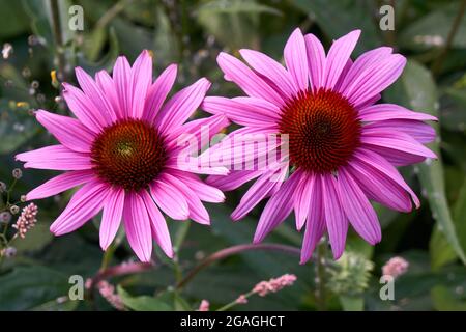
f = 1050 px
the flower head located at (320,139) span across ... 94 millimeters
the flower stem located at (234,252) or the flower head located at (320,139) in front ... the flower head
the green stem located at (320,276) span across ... 4 millimeters
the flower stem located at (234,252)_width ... 4 millimeters
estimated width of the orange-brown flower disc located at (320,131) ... 34 millimeters
